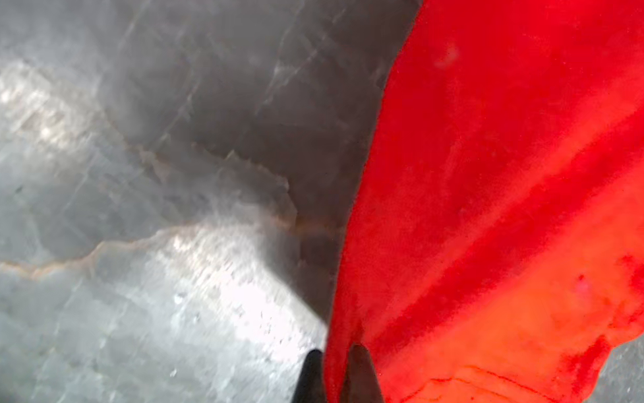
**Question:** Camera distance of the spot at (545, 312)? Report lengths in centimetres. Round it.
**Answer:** Approx. 17 cm

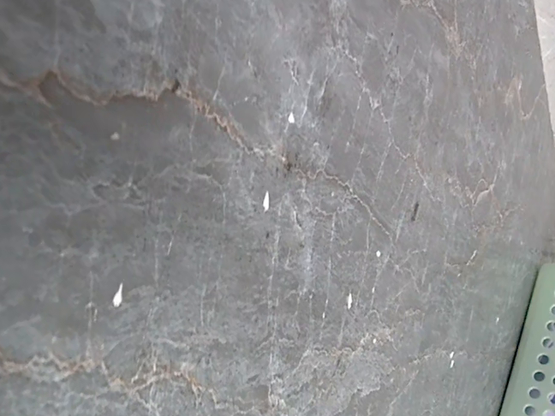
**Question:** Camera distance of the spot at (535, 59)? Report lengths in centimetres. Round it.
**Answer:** Approx. 43 cm

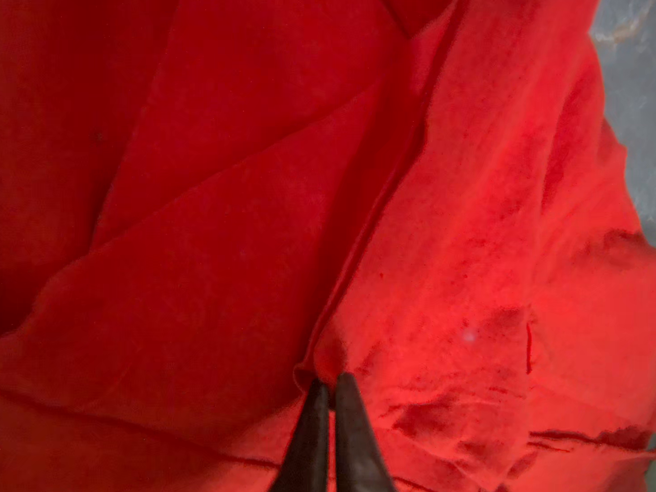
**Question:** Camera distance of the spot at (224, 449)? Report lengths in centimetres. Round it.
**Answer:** Approx. 9 cm

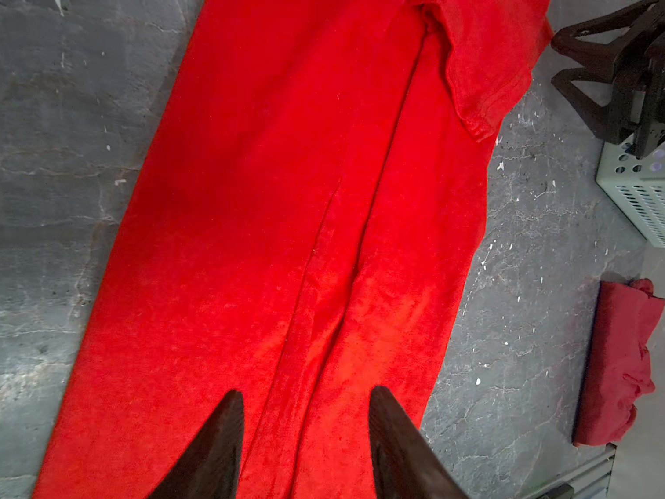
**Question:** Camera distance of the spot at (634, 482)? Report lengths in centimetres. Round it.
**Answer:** Approx. 60 cm

